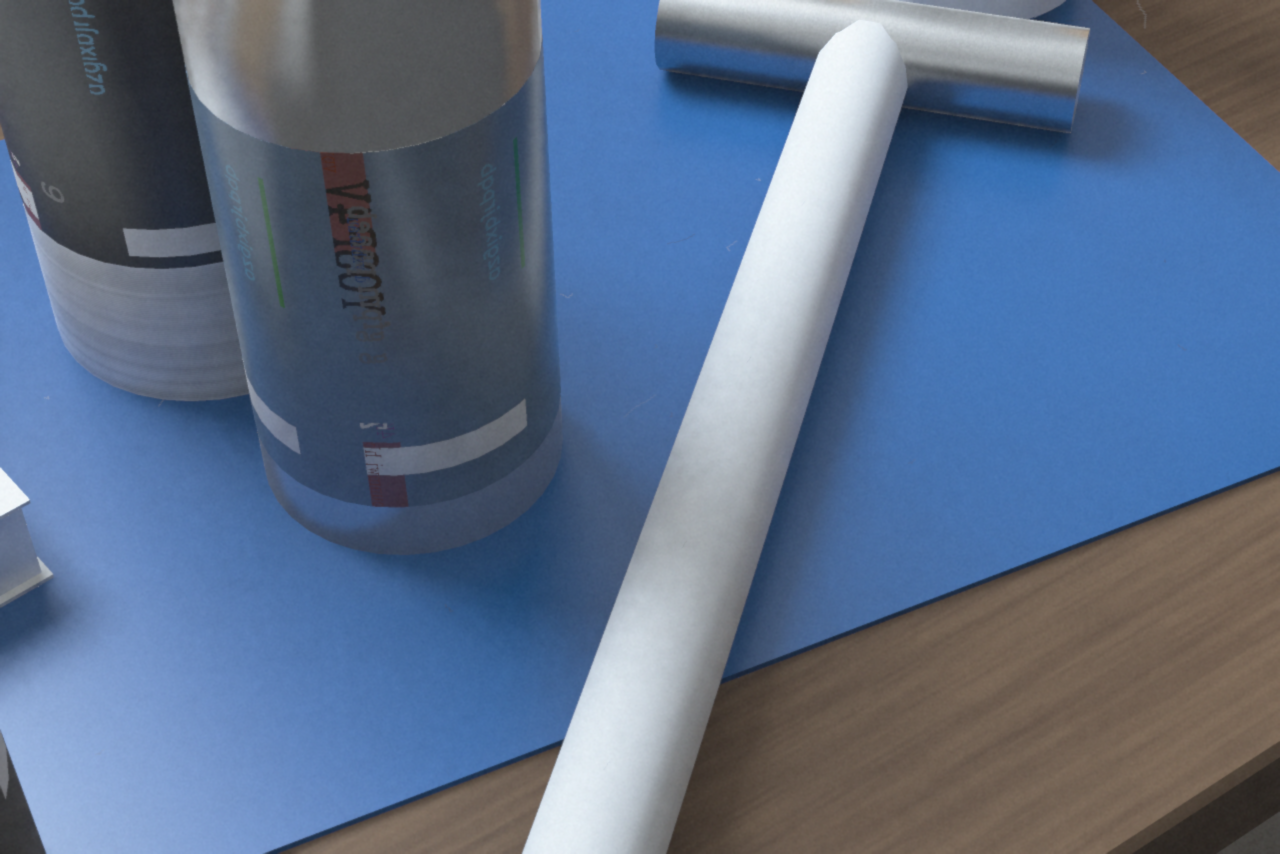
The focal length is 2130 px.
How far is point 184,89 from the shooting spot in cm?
42.7

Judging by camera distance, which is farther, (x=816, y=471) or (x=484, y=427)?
(x=816, y=471)

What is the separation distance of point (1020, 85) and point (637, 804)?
241 mm

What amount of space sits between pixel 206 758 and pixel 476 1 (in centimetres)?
15.7

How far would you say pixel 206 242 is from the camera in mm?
455

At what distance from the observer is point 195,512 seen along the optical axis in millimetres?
462

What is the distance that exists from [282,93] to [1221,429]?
0.228 metres

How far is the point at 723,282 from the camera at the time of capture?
1.686 feet

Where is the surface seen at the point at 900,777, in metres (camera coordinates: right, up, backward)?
(0.051, -0.068, -0.414)

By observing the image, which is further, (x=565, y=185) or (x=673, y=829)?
(x=565, y=185)

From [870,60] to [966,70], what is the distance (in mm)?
26

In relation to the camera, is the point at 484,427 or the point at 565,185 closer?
the point at 484,427

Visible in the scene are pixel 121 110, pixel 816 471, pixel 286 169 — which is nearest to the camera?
pixel 286 169

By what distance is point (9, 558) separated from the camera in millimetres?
441

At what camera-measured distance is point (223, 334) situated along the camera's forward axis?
474mm

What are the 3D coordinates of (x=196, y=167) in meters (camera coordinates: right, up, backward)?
(-0.092, 0.054, -0.441)

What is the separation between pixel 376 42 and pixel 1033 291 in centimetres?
20.5

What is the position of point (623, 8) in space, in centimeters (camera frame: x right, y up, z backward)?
(-0.5, 11.7, -59.6)

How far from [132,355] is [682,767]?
0.170 metres

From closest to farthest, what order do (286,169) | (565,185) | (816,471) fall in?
(286,169)
(816,471)
(565,185)

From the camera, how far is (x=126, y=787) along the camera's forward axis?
16.21 inches

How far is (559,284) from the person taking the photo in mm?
514

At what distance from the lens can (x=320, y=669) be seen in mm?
432
